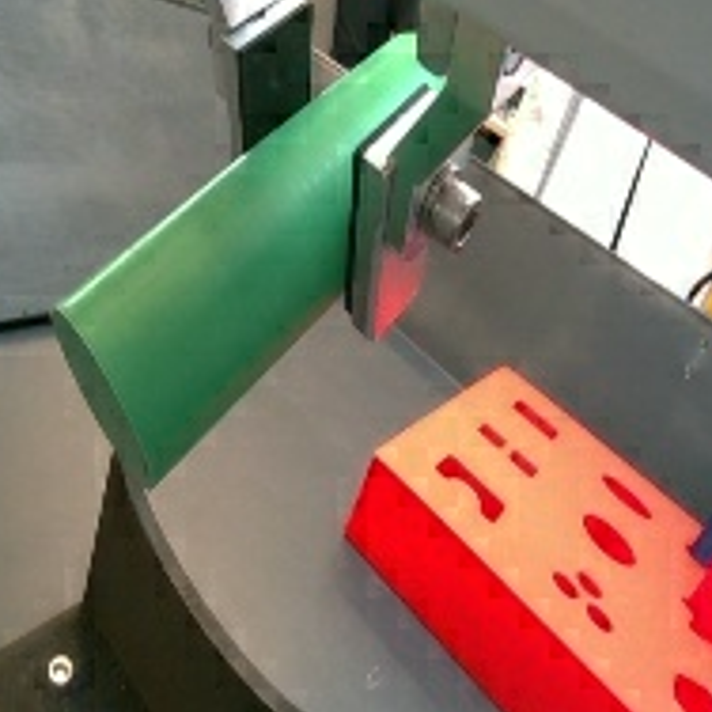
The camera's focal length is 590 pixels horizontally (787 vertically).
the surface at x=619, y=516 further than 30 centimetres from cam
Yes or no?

yes

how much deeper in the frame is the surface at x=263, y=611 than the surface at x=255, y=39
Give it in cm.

17.2 centimetres

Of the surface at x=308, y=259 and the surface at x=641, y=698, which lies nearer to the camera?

the surface at x=308, y=259

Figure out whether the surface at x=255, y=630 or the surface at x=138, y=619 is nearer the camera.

the surface at x=138, y=619

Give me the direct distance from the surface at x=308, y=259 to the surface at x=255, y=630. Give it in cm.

21.2 centimetres

